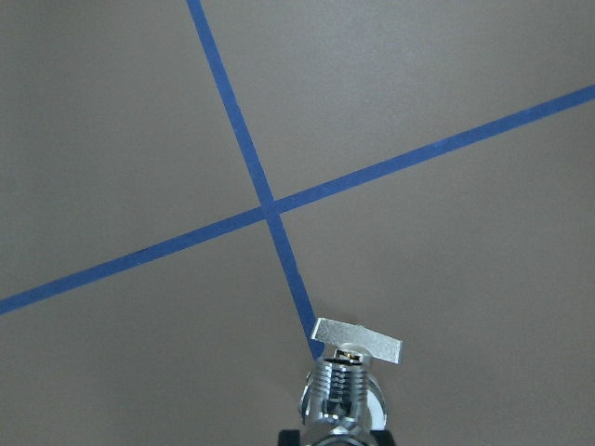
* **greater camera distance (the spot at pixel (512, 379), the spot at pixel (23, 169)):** The spot at pixel (23, 169).
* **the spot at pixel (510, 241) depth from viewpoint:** 29 cm.
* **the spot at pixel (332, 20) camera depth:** 33 cm.
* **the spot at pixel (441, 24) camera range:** 32 cm.
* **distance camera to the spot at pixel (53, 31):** 34 cm.
